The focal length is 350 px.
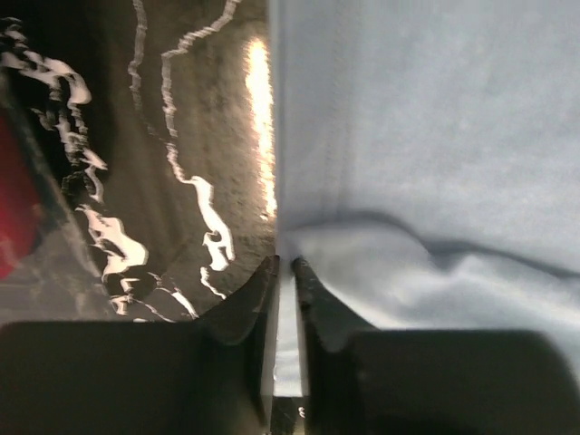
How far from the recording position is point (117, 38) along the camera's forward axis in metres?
0.120

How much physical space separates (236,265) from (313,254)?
0.040 meters

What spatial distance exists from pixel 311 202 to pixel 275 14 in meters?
0.069

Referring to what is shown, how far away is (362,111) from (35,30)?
11.7cm

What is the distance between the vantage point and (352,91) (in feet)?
0.391

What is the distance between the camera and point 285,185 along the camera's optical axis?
0.144m

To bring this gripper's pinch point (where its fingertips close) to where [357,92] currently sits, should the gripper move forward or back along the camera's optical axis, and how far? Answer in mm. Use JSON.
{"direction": "back", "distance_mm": 30}

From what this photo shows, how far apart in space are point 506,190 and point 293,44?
9.3cm

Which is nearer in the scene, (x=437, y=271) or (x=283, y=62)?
(x=283, y=62)

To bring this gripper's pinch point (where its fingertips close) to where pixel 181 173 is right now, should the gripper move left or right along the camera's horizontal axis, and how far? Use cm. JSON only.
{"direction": "left", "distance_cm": 4.4}

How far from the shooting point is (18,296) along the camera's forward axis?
20.9 cm

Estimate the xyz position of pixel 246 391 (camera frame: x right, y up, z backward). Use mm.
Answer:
(-10, -39, -80)

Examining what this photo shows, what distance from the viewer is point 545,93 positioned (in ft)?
0.363

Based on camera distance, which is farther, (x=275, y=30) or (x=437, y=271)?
(x=437, y=271)

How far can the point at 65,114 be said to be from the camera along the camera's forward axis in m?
0.138

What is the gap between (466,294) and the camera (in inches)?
6.29

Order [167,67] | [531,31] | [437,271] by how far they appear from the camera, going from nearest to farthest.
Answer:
[531,31] → [167,67] → [437,271]

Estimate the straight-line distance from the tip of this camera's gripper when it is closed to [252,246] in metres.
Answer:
0.024

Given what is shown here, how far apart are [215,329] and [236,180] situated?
0.270 feet

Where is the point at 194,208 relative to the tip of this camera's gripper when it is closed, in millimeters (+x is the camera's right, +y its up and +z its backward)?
(-41, 25, -8)

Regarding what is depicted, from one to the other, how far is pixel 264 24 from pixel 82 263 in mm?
151

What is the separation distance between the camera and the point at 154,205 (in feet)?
0.520

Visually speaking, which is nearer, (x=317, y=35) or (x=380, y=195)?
(x=317, y=35)

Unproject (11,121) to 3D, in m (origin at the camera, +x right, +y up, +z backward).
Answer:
(-0.102, 0.036, -0.127)

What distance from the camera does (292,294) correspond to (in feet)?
0.579

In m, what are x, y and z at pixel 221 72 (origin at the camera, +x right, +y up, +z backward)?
(-0.024, 0.051, -0.122)

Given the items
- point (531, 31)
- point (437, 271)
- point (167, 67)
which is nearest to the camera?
point (531, 31)
